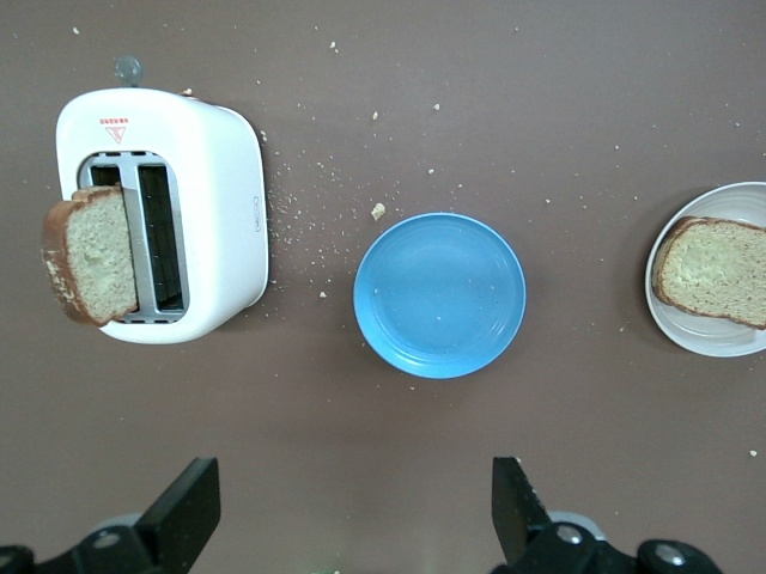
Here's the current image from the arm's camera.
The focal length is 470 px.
the blue plate at 441,297 width, estimated:
19.9 cm
the beige plate at 706,349 to the blue plate at 441,297 straight line:
32.1 cm
measured depth of the beige plate at 706,349:
54.5 cm
the blue plate at 441,297 compared to the white toaster at 222,203, nearer:
the white toaster
